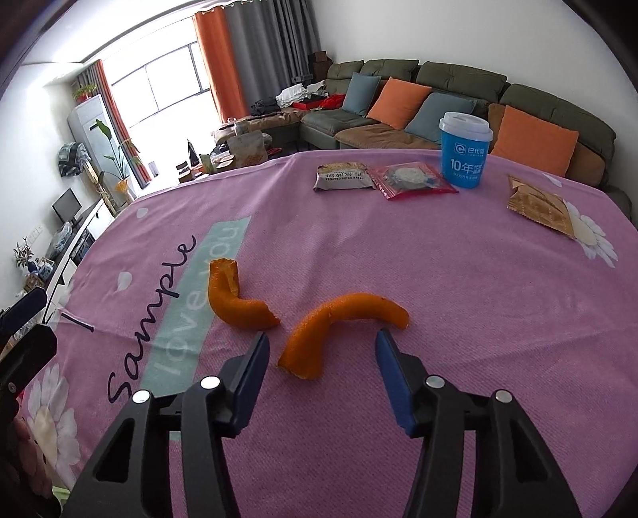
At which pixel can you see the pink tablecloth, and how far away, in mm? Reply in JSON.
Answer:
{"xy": [438, 279], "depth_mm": 149}

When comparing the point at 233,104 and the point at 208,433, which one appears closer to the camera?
the point at 208,433

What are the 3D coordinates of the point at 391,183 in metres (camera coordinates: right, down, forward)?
(0.071, -0.095, 0.227)

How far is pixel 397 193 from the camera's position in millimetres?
216

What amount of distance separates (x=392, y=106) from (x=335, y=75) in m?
1.353

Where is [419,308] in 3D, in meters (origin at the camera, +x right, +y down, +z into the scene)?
(0.059, 0.019, 0.138)

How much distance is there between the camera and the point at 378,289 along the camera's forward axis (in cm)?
15.1

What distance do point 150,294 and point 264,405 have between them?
147mm

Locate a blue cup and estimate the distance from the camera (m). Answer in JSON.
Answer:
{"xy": [464, 149], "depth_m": 0.190}

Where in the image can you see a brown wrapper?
(538, 207)

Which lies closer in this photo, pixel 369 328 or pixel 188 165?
pixel 369 328

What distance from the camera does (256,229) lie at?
0.212m

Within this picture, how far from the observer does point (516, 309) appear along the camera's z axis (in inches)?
4.81

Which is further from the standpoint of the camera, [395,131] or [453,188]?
[395,131]

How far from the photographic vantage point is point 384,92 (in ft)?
4.589

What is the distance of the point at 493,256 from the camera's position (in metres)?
0.154

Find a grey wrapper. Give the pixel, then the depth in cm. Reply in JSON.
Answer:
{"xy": [345, 175], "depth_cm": 23.7}

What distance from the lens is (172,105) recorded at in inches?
108.71

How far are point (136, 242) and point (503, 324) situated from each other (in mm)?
376

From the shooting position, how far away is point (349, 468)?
0.087 metres

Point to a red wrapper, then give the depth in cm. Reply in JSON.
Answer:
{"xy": [410, 179], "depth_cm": 22.8}

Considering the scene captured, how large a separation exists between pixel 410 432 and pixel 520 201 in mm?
243
